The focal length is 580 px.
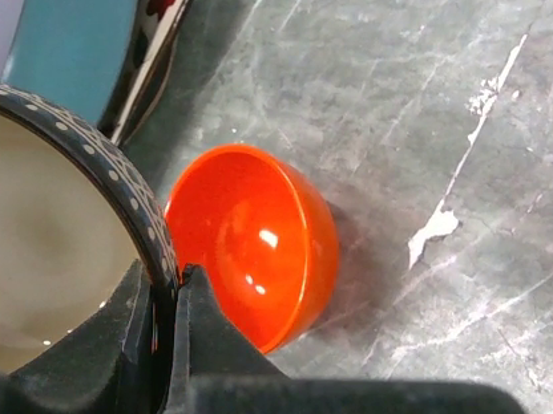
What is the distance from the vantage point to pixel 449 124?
28.5cm

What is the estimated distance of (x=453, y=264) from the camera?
0.280 m

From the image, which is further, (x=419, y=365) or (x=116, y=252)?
(x=419, y=365)

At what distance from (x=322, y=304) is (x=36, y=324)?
0.152m

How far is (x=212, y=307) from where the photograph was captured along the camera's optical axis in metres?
0.108

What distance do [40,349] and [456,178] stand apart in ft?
0.660

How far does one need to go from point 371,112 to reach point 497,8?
0.075 metres

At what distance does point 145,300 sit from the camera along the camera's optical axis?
0.362 feet

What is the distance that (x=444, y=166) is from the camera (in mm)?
285

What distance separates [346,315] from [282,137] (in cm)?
11.2

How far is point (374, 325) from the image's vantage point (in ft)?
1.000

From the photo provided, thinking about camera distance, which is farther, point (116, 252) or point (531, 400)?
point (531, 400)

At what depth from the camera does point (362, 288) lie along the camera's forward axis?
311mm

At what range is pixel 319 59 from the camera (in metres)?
0.338

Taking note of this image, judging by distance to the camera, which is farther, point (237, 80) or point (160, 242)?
point (237, 80)

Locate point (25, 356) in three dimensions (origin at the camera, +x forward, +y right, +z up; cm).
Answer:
(15.6, -7.2, -4.3)

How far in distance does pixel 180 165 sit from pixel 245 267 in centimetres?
12.4

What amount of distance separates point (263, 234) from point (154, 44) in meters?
0.162

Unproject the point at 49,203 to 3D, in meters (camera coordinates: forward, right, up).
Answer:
(0.148, -0.061, 0.001)

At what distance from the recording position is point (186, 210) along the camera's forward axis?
1.080 ft

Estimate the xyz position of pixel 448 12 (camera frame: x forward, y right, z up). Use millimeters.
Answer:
(288, 81, 93)

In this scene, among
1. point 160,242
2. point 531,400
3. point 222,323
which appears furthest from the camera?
point 531,400

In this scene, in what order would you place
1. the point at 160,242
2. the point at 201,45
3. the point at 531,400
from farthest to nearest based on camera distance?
the point at 201,45 > the point at 531,400 > the point at 160,242
